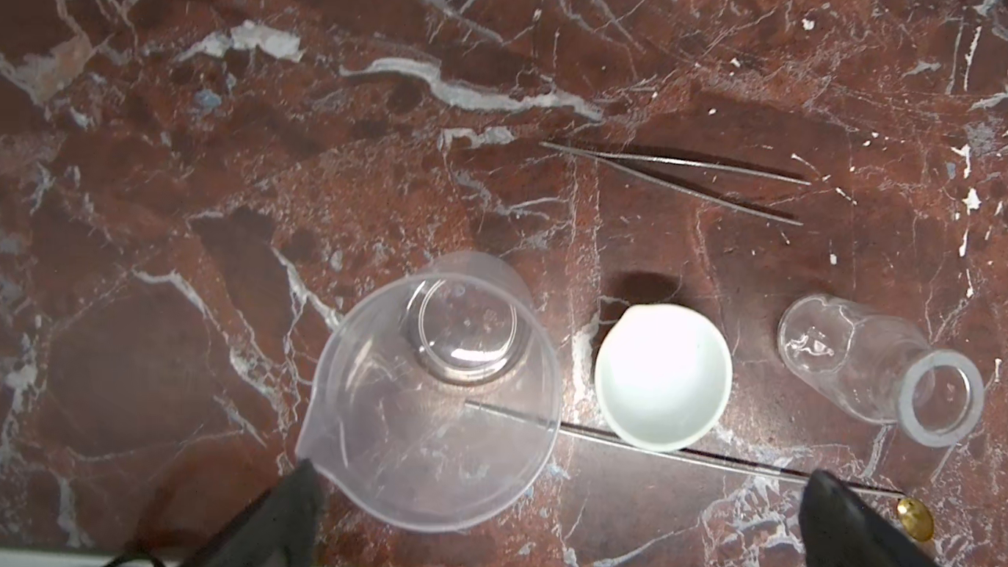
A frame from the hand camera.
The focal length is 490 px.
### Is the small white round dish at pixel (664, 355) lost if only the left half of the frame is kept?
Yes

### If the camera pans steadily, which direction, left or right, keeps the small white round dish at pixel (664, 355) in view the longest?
Right

